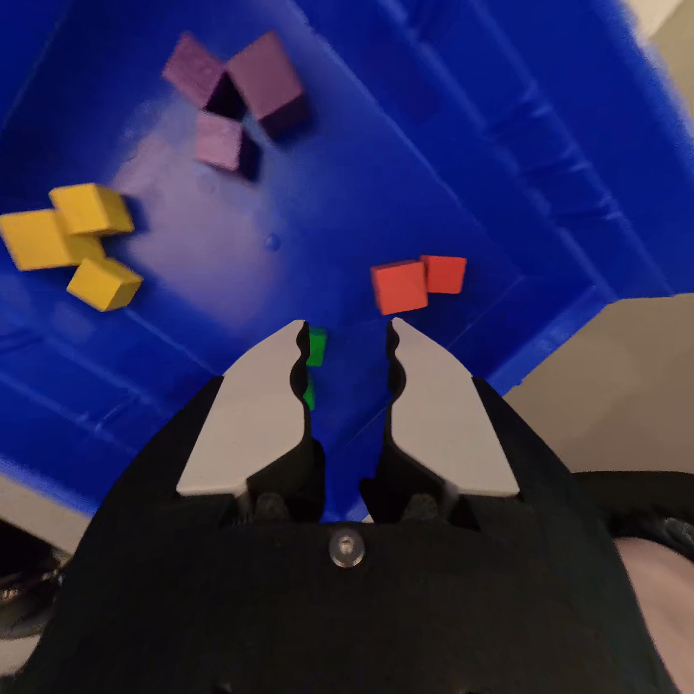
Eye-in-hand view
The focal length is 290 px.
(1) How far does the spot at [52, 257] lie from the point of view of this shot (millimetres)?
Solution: 143 mm
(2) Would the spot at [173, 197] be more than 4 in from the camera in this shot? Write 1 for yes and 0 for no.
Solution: 1
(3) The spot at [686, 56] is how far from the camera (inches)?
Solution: 6.3 in
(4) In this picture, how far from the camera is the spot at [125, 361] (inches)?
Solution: 6.0 in
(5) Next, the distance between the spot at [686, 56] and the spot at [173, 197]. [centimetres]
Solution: 29.2 cm
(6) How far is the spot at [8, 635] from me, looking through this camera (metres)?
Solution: 0.273 m
